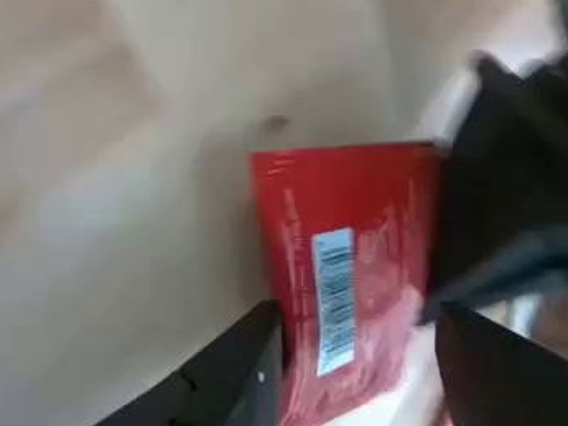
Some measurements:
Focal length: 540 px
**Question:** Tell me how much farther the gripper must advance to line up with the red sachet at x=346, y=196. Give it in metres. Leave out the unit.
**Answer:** 0.021

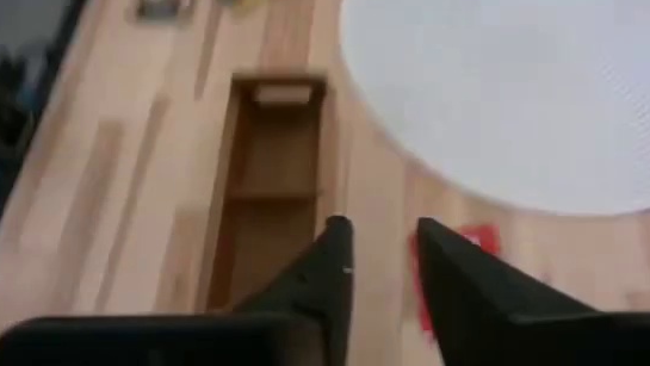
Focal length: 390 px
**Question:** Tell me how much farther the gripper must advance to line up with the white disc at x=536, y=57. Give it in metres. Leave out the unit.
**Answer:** 0.255

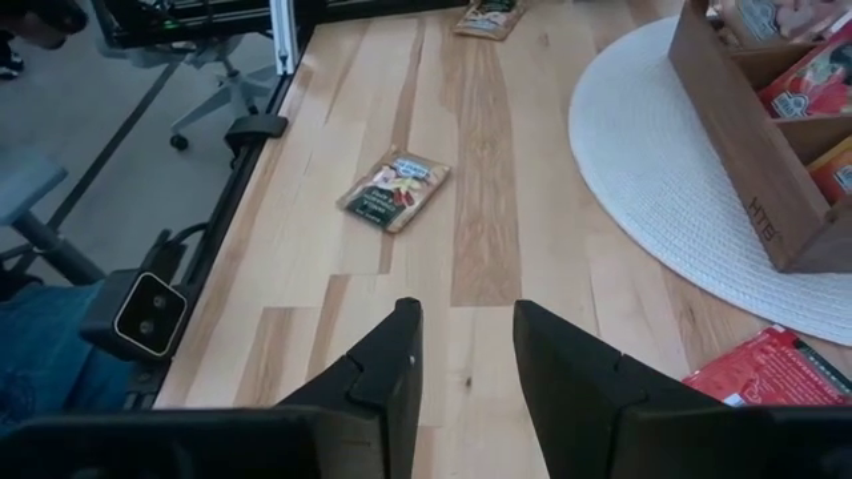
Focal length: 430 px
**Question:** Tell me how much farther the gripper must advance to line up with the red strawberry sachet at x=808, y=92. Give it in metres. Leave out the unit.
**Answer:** 0.207

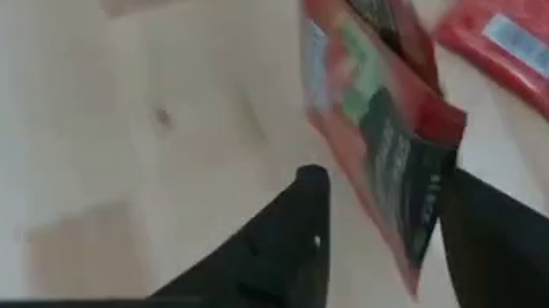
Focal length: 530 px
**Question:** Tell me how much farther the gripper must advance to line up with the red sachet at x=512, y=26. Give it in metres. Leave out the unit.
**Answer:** 0.109

